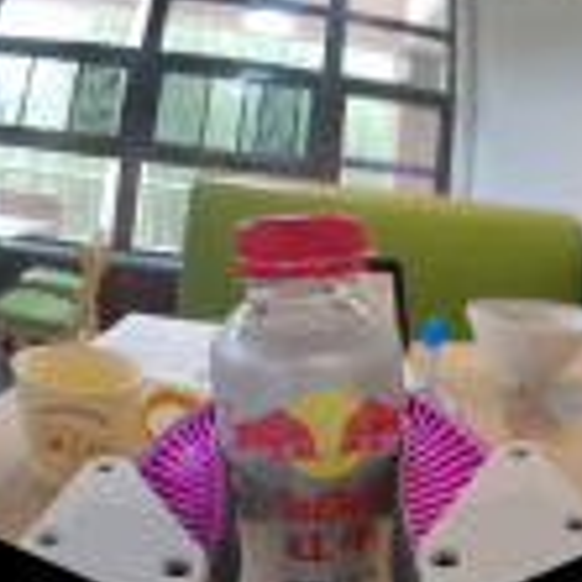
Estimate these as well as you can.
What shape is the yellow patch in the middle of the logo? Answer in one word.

Circle

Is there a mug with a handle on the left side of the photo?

Yes, there is a pale yellow mug with a handle on the left.

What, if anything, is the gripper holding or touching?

The gripper appears to be holding a Red Bull bottle between its purple fingers.

How far apart, point to point, are the green sofa at (406, 243) and the white bowl at (532, 343)? Write numbers in words.

Eight hundred thirty-two millimetres

The bottle at (311, 416) vs the yellowish cup at (76, 406): is the first one farther from the camera?

No

